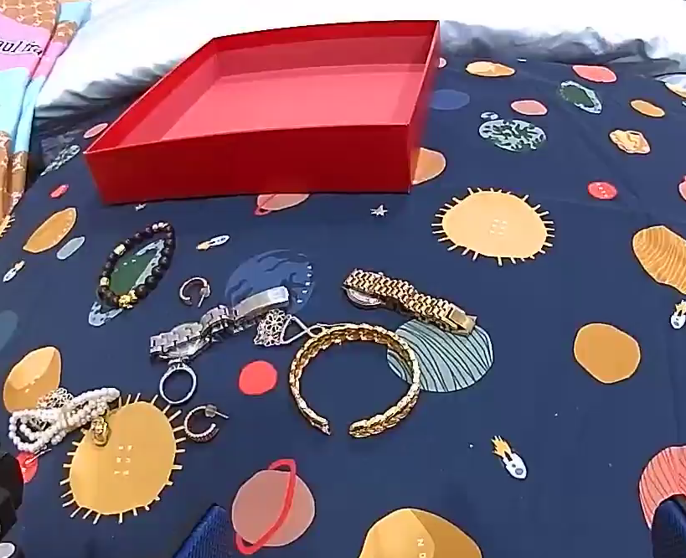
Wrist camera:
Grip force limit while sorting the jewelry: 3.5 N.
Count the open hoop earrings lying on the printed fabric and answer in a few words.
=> Two hoop earrings
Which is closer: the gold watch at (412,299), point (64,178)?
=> The gold watch at (412,299)
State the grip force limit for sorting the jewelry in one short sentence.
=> The grip force limit is 3.5 N.
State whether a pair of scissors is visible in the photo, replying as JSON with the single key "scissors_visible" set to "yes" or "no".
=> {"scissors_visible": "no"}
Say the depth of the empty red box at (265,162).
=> 332 mm
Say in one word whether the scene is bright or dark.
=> Bright
